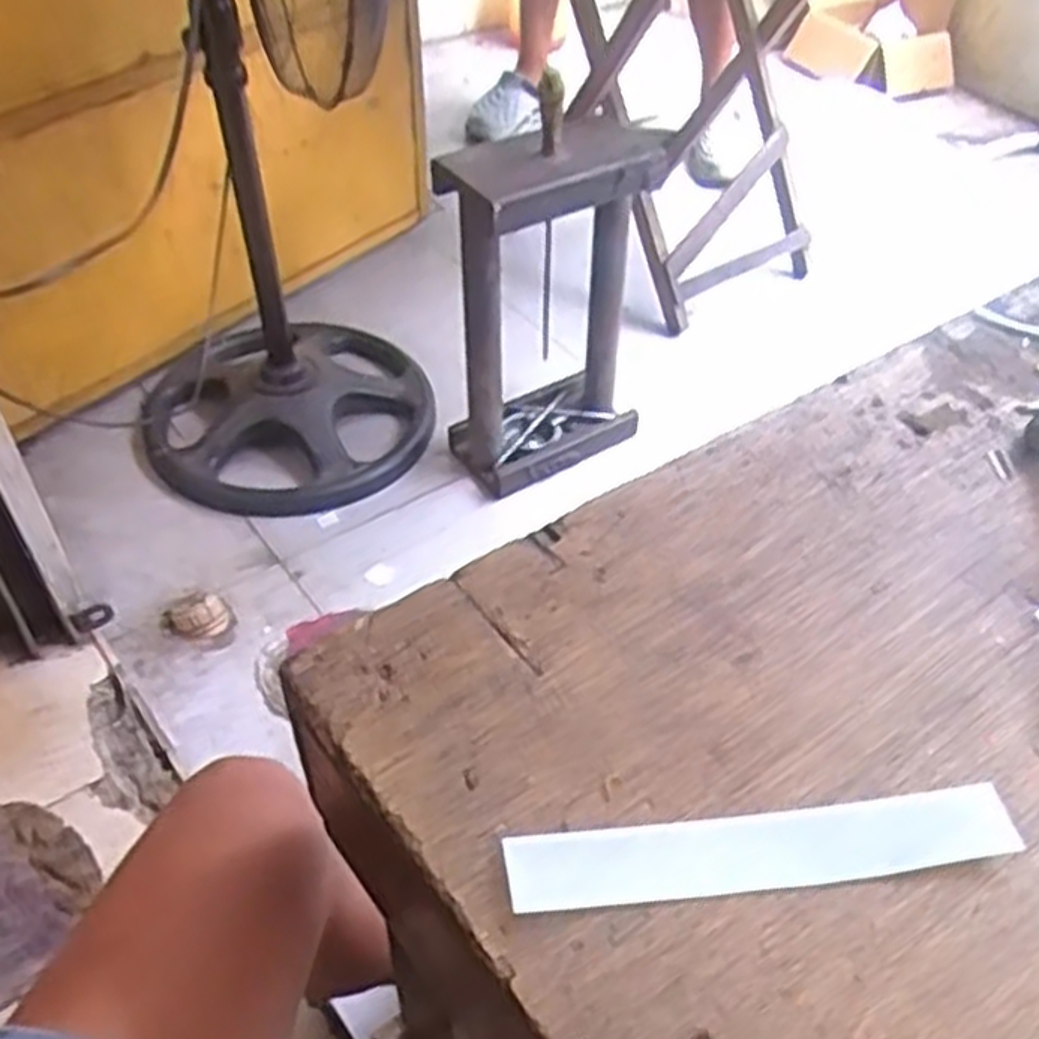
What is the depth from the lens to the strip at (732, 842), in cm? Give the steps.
Edge pixels: (507, 879), (1013, 822)
True span across the view ≈ 19.4 cm
Apparent span = √((1013 − 507)² + (879 − 822)²) = 509 px
Focal length ≈ 1020 px
Distance from the camera = focal length × true span / apparent span = 1020 × 19.4 / 509 = 38.9 cm
